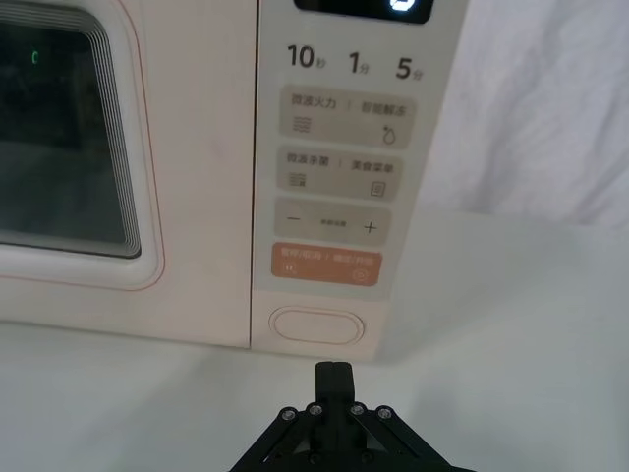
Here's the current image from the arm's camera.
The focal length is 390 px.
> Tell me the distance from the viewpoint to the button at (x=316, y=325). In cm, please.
Approximately 23.1 cm.
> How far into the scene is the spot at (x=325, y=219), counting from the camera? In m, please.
Depth: 0.193 m.
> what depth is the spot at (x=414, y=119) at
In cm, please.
16.5 cm, roughly.
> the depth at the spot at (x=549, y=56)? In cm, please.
I'd say 45.8 cm.
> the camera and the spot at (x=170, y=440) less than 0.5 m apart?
yes
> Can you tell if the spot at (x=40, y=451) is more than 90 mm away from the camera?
yes
